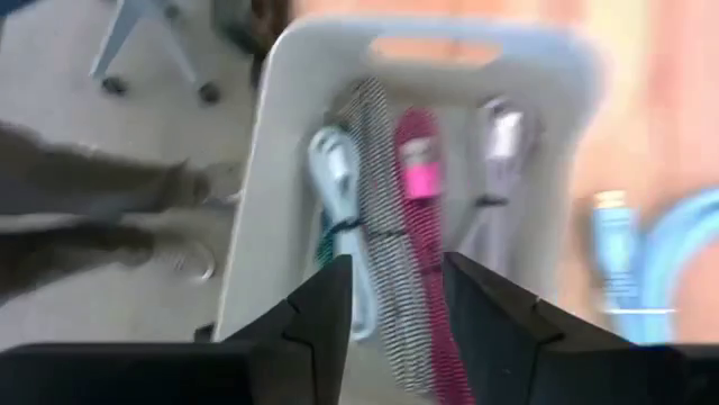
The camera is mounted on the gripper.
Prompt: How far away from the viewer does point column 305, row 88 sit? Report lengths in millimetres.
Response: Maybe 189 millimetres.

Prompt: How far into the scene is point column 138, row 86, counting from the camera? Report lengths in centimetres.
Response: 125.8 centimetres.

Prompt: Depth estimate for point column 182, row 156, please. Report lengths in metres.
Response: About 1.201 metres.

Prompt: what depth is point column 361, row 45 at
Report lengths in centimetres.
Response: Roughly 17.0 centimetres from the viewpoint.

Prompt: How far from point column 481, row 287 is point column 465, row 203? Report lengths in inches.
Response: Roughly 5.2 inches.

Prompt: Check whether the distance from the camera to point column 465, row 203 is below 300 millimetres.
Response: Yes

